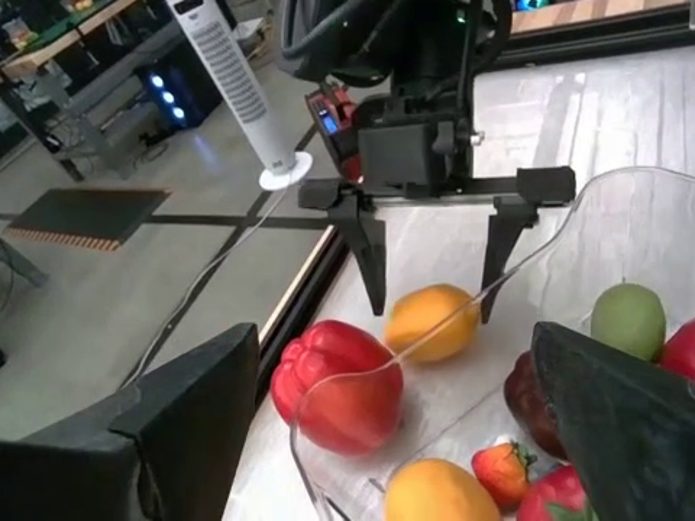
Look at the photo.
**How much distance separates the camera from the red fruit at <349, 417> (meters)? Use a full sentence.**
Relative to the camera, the red fruit at <349, 417> sits at a depth of 0.283 m.

**Left/right offset of the red fruit at <349, 417> with respect to the end effector (meters)? Use a full sentence.**
The lateral shift required before the jaws line up with the red fruit at <349, 417> is 0.012 m to the left.

